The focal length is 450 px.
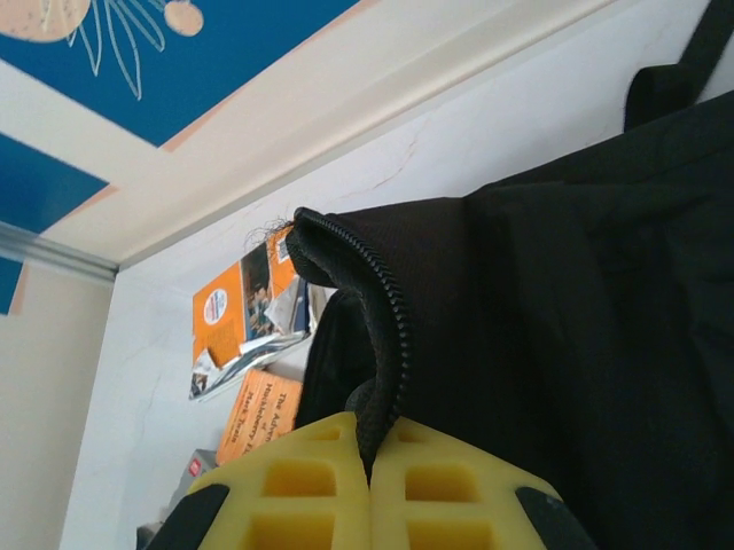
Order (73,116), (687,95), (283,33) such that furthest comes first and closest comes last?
(73,116) → (283,33) → (687,95)

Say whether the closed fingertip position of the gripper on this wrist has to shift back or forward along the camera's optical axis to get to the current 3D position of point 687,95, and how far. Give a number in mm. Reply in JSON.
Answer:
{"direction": "forward", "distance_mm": 219}

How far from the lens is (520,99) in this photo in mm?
427

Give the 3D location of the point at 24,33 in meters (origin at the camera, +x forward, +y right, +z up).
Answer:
(0.435, -0.330, 0.235)

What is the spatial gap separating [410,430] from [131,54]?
519mm

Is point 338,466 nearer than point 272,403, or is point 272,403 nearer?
point 338,466

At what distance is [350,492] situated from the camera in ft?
0.204

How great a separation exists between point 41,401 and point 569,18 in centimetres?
92.8

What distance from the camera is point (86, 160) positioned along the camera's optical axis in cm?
60.7

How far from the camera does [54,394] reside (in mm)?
769

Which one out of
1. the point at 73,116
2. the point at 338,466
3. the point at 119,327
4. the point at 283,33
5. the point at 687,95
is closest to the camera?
the point at 338,466

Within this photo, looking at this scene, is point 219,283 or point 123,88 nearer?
point 123,88

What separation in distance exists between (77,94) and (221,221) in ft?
0.788

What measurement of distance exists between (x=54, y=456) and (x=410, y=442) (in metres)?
0.892

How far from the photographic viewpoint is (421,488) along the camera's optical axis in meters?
0.071

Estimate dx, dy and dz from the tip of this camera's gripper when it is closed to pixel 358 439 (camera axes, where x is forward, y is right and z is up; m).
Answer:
(-0.017, -0.002, 0.005)

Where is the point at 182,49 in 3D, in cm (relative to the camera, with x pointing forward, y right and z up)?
(45.5, -18.5, 23.0)

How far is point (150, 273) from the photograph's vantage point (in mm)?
764

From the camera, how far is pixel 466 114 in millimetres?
461

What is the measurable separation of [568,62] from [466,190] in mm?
147

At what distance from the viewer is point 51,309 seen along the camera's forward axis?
801 mm

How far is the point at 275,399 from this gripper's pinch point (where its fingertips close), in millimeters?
392

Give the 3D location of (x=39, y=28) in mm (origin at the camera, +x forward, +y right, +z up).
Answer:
(430, -313, 238)

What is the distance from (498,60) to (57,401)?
85.6cm

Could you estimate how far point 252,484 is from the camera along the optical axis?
0.064 m

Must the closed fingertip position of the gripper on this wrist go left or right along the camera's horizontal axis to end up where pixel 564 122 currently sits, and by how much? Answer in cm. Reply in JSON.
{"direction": "right", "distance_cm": 17.4}

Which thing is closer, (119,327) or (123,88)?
(123,88)
